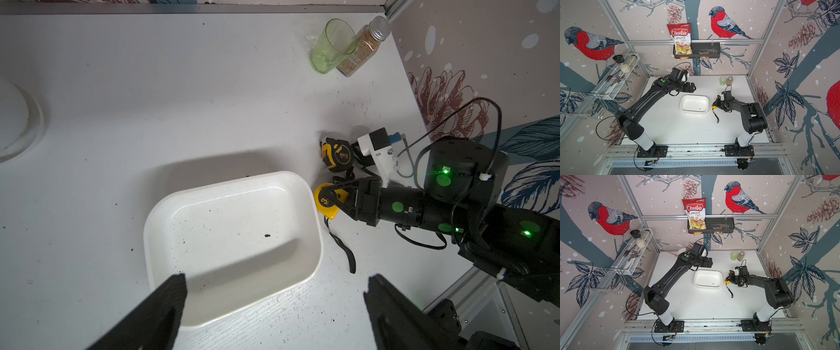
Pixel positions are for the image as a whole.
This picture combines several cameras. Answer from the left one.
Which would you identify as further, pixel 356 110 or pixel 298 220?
pixel 356 110

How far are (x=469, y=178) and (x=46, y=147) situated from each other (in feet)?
1.824

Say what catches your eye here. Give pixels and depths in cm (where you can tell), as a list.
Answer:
- tall white cup (14, 120)
- white storage box (318, 241): 32.5 cm
- yellow tape measure (326, 202): 37.3 cm

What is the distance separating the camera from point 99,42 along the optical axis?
322 millimetres

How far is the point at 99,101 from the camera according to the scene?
0.309 meters

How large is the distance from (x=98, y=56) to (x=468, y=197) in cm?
56.7

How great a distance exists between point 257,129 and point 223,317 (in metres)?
0.288

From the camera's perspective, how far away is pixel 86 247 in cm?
27.5

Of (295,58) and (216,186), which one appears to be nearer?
(216,186)

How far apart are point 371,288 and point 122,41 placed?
0.469 metres

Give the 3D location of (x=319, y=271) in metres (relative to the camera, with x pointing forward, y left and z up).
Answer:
(0.380, -0.081, -0.181)

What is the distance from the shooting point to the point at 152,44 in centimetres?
34.9

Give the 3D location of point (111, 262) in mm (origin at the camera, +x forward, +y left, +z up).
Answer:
(281, 236, -123)

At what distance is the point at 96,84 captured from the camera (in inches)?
12.28

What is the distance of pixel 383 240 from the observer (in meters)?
0.442

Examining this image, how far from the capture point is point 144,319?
0.067 metres

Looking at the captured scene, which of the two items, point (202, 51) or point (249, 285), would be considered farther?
point (202, 51)

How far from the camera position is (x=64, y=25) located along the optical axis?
311 mm
